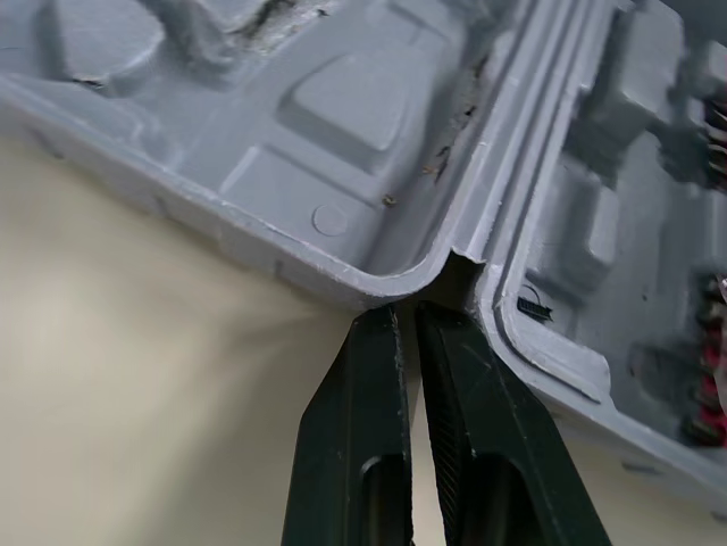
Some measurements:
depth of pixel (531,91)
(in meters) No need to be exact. 0.10 meters.
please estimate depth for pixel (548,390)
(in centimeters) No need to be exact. 8 centimeters.
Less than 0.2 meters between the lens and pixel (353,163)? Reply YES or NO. YES.
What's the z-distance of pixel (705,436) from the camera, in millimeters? 93 millimeters.
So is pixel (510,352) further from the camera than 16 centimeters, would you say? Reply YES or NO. NO.
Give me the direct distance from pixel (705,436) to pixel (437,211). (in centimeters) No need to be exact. 7 centimeters.
